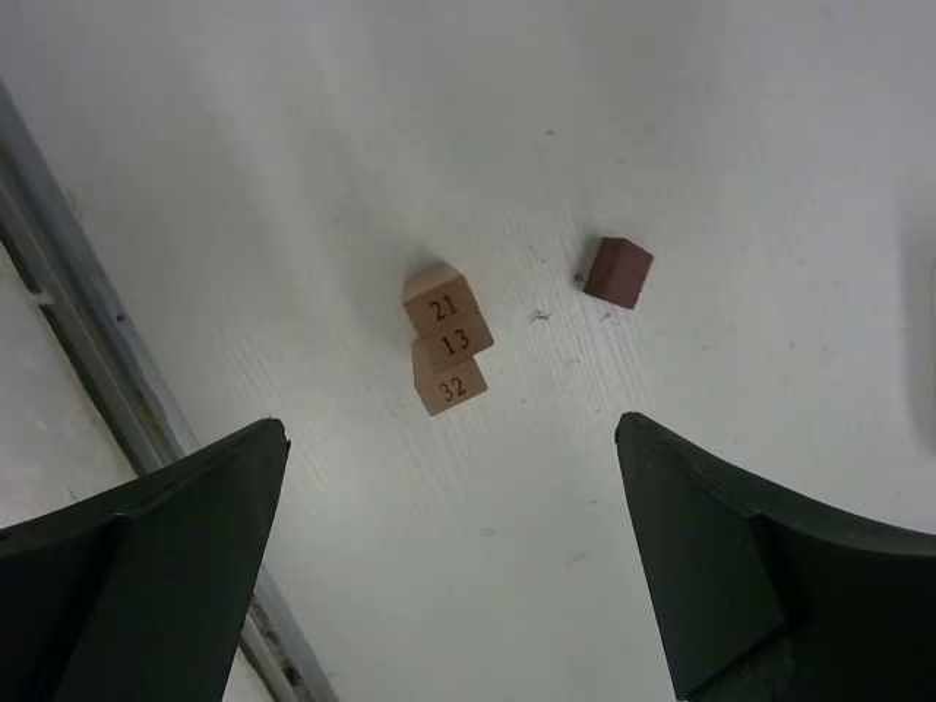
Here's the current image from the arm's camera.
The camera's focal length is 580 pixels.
Input: For someone standing in front of the camera and facing it, is the small dark reddish-brown wooden block at (622, 263) to their right or left?
Output: left
Input: If my eyes are on the small dark reddish-brown wooden block at (622, 263) and I'm where the camera is, should I glance right or left to spot the light tan block at (465, 337)?
Output: left
